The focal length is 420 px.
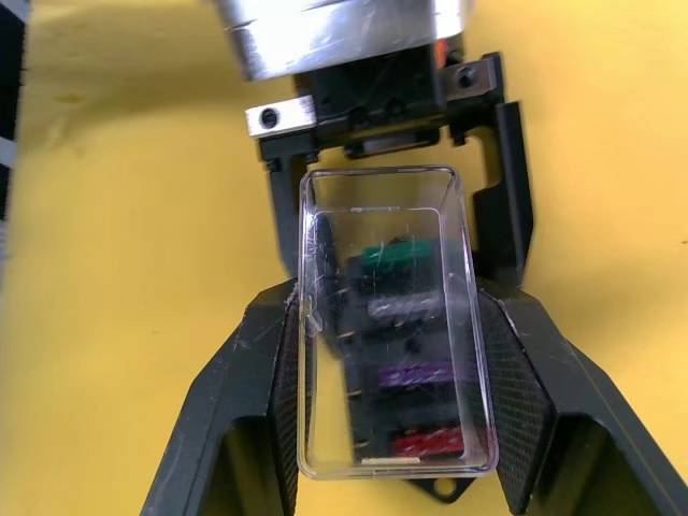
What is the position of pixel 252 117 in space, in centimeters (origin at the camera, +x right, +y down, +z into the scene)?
(-2.7, -4.1, 12.3)

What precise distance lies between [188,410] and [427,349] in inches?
2.16

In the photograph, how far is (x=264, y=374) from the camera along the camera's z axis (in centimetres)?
6.5

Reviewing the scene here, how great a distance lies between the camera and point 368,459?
0.094 m

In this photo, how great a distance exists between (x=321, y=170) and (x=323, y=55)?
0.036 m

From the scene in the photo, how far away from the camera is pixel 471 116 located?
12.9 cm

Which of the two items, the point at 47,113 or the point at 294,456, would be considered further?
the point at 47,113

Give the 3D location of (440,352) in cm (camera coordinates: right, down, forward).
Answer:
(2.2, 2.2, 9.6)

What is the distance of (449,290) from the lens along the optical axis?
0.332ft

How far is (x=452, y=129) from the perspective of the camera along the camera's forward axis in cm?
13.8

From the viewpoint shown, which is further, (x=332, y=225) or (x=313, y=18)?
(x=332, y=225)

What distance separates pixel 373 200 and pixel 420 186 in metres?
0.013

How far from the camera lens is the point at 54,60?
0.698 ft

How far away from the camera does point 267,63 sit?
86 millimetres

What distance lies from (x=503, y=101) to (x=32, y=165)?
20.0 centimetres

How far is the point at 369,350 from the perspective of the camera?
0.101m

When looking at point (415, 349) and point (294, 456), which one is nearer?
point (294, 456)

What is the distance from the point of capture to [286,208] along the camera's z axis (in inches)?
5.21

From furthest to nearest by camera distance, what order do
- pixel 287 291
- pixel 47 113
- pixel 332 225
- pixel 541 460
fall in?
pixel 47 113
pixel 332 225
pixel 287 291
pixel 541 460

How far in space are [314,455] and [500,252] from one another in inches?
3.12

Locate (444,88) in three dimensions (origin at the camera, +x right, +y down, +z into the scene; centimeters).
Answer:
(2.7, -4.6, 11.4)

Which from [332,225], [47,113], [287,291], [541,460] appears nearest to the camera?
[541,460]

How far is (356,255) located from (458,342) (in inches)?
1.30
